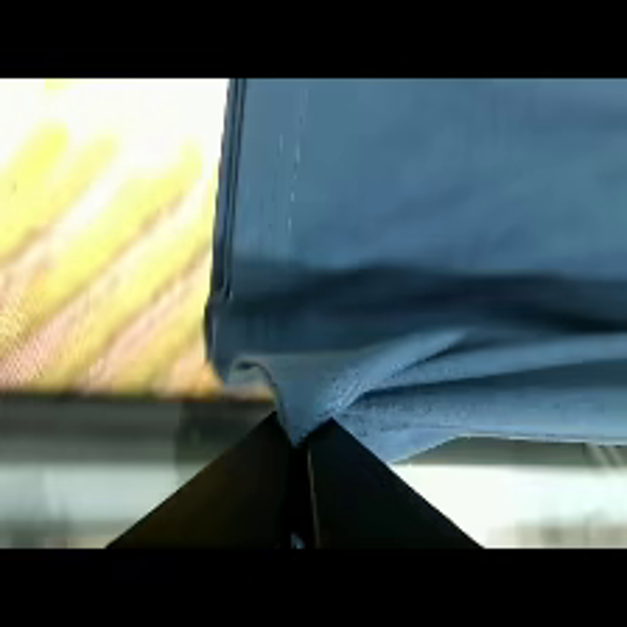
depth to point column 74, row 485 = 324mm.
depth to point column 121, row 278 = 265mm.
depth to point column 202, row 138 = 232mm.
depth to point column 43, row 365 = 281mm.
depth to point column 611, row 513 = 384mm.
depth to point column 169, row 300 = 273mm.
